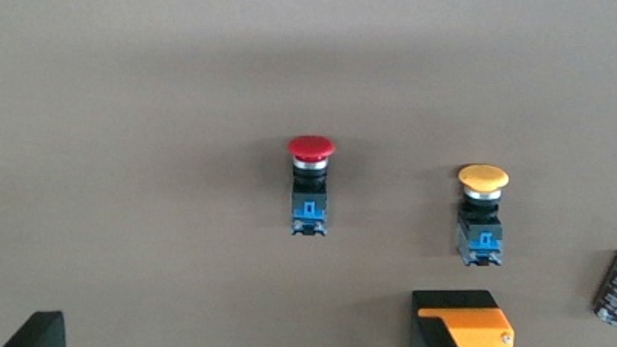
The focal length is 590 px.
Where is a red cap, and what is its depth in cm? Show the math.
Pixel: (312, 150)
Edge pixels: (289, 149), (335, 149)
Apparent span = 335 - 289 = 46 px
True span: about 3.7 cm
Depth = focal length * true span / apparent span = 590 * 3.7 / 46 = 47.5 cm
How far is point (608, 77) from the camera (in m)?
0.484
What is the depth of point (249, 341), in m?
0.554
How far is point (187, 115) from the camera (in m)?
0.505
